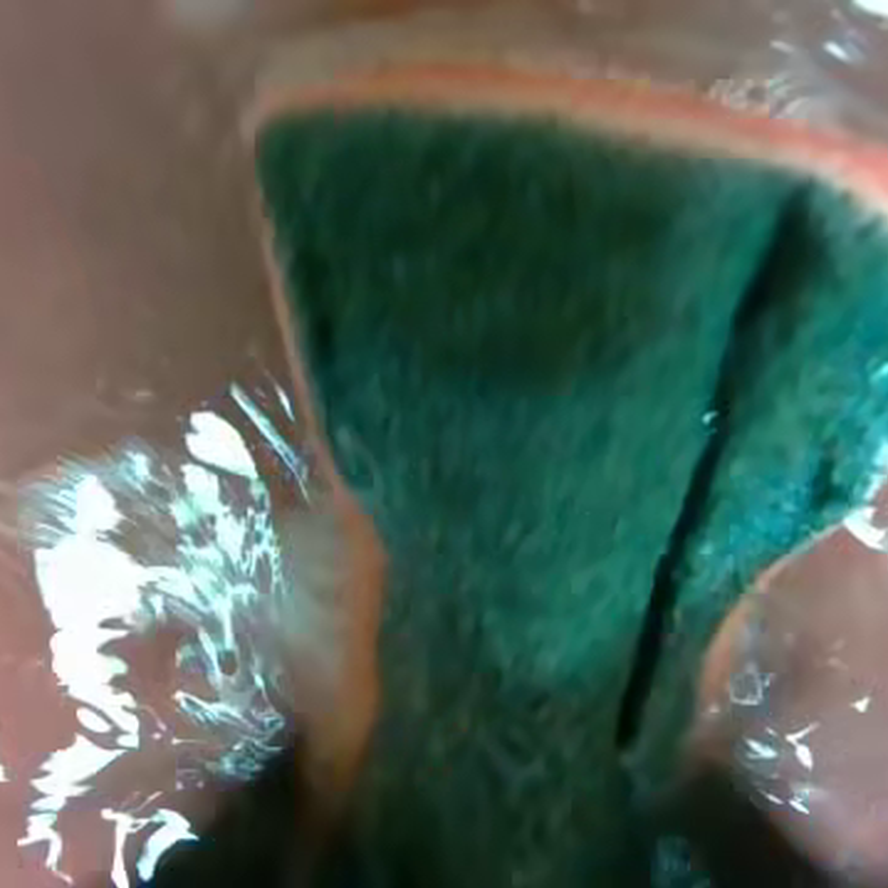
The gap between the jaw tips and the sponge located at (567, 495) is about 4.4 centimeters.
